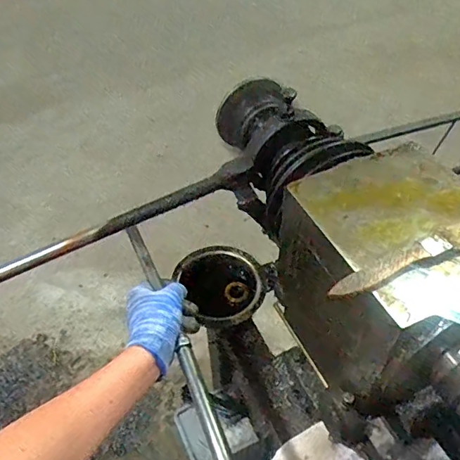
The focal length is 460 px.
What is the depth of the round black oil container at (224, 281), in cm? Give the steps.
Opposite edges: (171, 279), (265, 279)
Real size ~ 13.7 cm
Size in pixels = 265 - 171 = 94 px
Depth = focal length * real size / size in pixels = 460 * 13.7 / 94 = 67.0 cm
